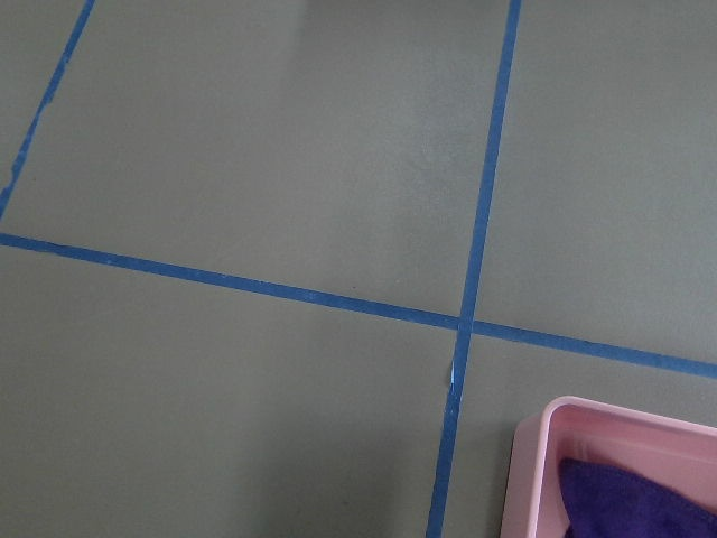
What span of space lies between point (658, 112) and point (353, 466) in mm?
379

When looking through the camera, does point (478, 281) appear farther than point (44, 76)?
No

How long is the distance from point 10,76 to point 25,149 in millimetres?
84

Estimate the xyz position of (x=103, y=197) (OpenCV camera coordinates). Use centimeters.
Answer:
(-21.9, -5.9, 44.2)

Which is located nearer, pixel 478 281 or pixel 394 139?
pixel 478 281

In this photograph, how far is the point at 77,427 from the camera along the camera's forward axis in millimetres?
387

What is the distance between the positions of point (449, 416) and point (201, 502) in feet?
0.61

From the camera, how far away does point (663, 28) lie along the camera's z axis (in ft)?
1.50

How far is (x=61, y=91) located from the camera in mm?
477

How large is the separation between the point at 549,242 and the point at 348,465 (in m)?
0.23

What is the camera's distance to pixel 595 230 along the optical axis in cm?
40.8

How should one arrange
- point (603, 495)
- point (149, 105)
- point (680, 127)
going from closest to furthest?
point (603, 495), point (680, 127), point (149, 105)

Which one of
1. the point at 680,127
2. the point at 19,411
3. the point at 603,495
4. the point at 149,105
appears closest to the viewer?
the point at 603,495

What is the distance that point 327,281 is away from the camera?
1.341 ft

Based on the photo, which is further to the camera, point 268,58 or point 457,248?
point 268,58

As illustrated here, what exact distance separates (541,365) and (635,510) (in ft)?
0.35

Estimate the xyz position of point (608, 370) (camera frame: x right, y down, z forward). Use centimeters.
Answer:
(18.1, 7.5, 37.7)

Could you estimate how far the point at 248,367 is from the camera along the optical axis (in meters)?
0.39

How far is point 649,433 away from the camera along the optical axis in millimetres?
310

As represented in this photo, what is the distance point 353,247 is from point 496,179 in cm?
13.0

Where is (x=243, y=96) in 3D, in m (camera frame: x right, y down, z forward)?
(-0.104, -0.152, 0.463)

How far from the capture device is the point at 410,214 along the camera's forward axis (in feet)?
1.38

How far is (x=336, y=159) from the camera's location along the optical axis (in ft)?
1.44
